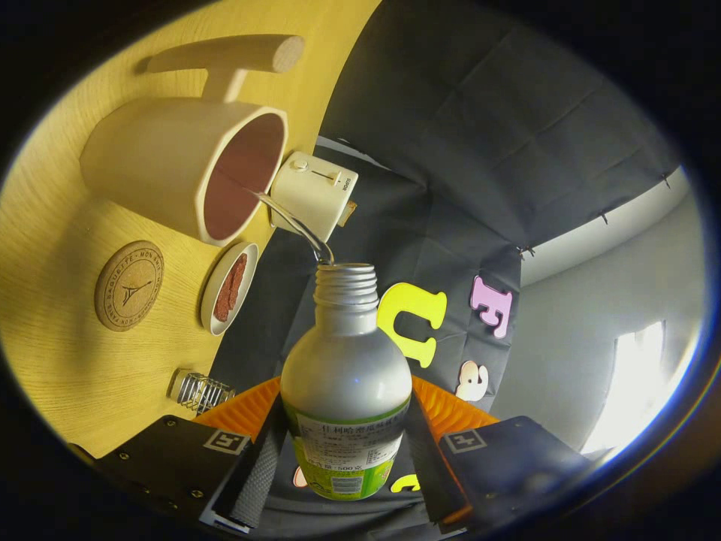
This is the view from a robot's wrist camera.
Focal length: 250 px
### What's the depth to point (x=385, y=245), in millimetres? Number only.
901

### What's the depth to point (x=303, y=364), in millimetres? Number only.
93

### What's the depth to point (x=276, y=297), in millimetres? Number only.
684

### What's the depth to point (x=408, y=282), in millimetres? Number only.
896

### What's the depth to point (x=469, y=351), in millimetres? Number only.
947

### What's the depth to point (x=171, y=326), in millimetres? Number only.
234

